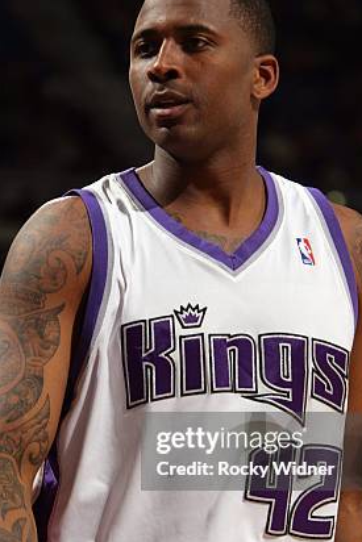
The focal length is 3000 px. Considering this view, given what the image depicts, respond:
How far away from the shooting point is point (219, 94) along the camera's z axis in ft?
18.5

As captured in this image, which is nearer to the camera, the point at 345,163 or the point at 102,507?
the point at 102,507

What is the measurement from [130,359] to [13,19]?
24.5 m

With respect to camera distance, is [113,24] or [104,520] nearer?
[104,520]

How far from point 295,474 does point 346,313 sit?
1.21ft

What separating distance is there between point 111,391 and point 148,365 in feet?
0.30

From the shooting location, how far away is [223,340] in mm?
5471

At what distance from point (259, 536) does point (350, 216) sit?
39.1 inches

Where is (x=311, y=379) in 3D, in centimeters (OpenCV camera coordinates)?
(24, 20, 560)

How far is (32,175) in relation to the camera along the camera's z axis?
24540mm

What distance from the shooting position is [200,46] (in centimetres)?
561

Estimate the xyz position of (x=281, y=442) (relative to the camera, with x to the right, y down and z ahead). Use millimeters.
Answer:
(186, 319, 5565)

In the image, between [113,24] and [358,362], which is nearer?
[358,362]

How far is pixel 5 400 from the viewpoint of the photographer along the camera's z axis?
16.9ft

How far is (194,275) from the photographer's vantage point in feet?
18.3

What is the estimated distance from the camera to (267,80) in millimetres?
5892

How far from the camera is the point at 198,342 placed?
544 cm

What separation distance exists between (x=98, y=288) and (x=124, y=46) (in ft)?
79.4

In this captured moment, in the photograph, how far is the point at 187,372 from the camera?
541 centimetres

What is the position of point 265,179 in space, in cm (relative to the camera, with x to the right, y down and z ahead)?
(17, -19, 617)

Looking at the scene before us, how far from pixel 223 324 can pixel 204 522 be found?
38 cm
